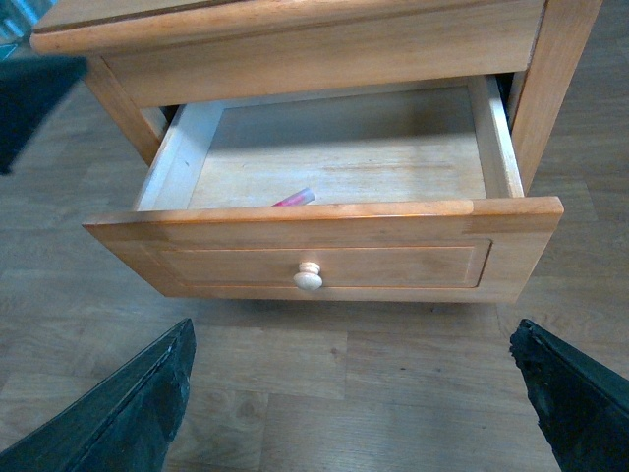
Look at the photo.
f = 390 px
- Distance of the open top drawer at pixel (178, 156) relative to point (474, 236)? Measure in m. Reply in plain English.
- Point (474, 236) and the open top drawer at pixel (178, 156) are 0.322 m apart.
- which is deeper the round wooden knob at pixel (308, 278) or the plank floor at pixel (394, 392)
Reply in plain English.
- Between the round wooden knob at pixel (308, 278) and the plank floor at pixel (394, 392), the object deeper in the scene is the plank floor.
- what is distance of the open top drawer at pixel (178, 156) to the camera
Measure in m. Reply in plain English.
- Along the camera's viewing axis, the open top drawer at pixel (178, 156) is 0.437 m out.
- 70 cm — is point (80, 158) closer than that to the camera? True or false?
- false
